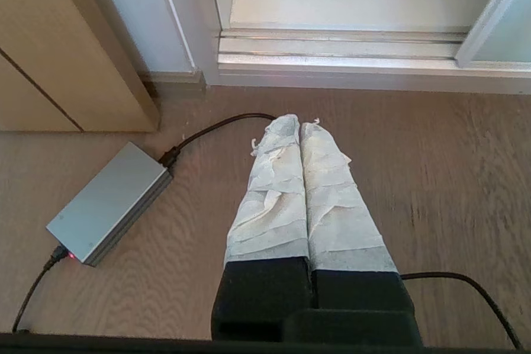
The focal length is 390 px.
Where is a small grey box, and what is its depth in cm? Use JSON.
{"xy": [94, 219], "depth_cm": 67.5}
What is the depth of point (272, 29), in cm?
82.8
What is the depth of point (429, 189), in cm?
73.7
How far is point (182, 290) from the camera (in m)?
0.671
